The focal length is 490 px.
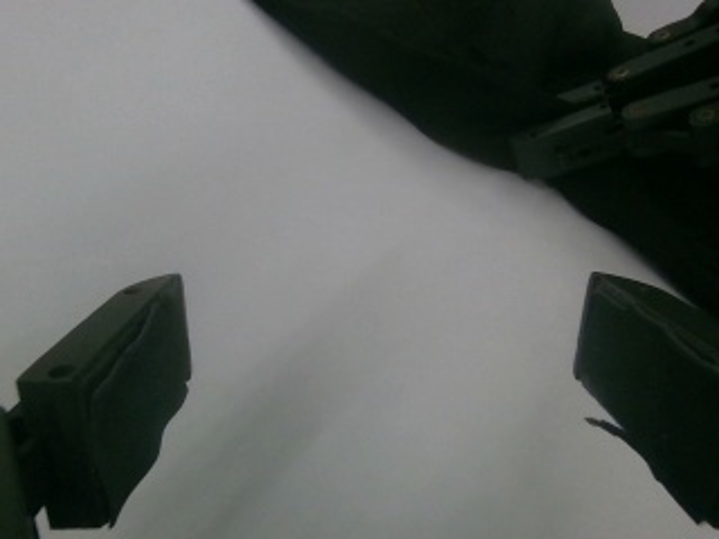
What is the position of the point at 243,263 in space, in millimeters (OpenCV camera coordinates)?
(-41, -2, 170)

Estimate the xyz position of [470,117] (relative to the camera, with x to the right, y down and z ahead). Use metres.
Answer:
(0.049, -0.068, 0.221)

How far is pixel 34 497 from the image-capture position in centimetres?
6.2

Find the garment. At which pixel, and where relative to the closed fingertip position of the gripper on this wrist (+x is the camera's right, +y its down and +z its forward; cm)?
(484, 68), offset (5.2, -9.7, 10.5)

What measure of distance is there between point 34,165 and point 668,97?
0.236 metres

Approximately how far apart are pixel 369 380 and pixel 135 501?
0.075m

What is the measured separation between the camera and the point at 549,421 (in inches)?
6.43

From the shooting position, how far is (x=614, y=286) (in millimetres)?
89

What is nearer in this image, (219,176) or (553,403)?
(553,403)

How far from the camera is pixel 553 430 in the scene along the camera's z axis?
16.2 cm

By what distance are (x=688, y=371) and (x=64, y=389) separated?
3.36 inches

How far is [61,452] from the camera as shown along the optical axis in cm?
6.2

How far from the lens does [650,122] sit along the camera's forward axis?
7.43 inches

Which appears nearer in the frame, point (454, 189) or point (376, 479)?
point (376, 479)

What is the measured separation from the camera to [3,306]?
0.472 feet

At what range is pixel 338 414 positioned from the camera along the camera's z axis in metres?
0.149

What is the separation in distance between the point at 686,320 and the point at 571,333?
0.361 ft

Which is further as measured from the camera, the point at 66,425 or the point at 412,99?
the point at 412,99
